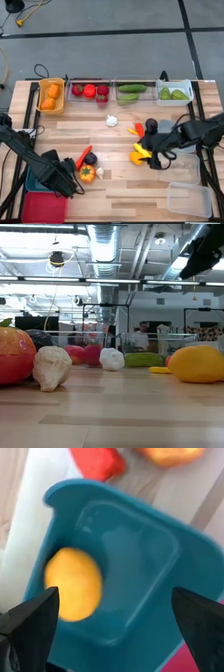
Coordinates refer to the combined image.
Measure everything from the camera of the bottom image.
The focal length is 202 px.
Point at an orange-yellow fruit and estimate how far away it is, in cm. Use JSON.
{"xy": [73, 584], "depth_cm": 18.7}
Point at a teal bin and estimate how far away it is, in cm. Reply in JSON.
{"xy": [195, 566], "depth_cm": 18.0}
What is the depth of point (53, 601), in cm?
9.6
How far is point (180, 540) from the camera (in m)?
0.201
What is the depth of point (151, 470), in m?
0.192
